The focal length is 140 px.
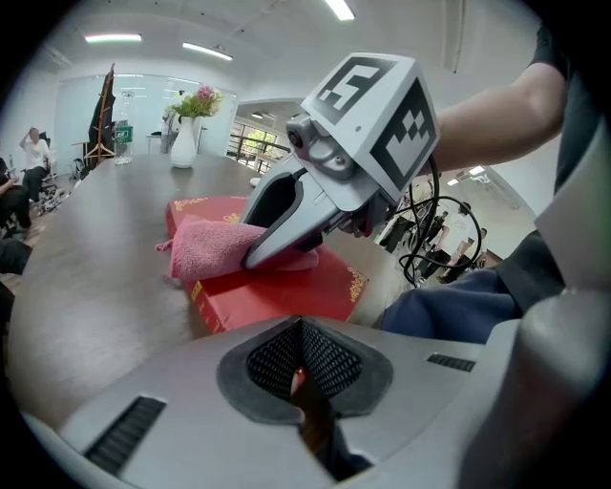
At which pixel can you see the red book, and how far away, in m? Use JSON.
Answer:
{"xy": [287, 291], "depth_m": 0.134}

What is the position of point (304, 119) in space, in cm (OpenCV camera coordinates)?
(0.2, -10.7, 10.1)

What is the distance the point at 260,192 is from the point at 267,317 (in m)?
0.121

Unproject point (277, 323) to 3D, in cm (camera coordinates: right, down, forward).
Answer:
(-1.3, 4.5, 7.4)

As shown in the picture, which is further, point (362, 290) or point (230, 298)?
point (362, 290)

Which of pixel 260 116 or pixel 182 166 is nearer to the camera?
pixel 182 166

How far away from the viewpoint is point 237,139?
403.3 cm

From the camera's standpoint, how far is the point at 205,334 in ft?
0.340

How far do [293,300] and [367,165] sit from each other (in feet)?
0.404

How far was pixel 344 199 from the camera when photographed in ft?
0.339

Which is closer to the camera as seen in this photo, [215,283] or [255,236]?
[215,283]

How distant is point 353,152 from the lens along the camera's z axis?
0.071 m

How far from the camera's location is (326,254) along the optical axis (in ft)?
0.693

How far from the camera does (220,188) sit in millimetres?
382

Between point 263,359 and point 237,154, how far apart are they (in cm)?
536.5

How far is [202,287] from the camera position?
4.15 inches

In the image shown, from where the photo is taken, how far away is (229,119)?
123.56 inches

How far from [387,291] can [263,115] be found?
6063mm
